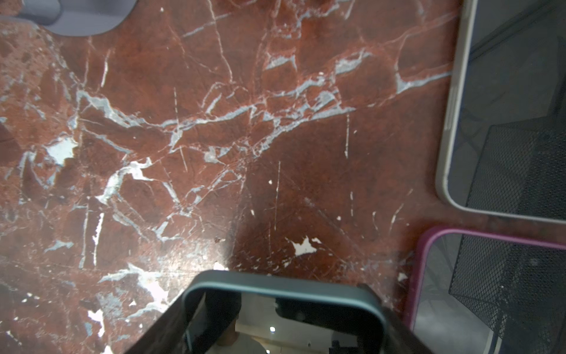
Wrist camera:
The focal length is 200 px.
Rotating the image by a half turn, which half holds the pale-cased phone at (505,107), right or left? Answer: left
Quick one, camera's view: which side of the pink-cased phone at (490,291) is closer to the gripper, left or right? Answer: left
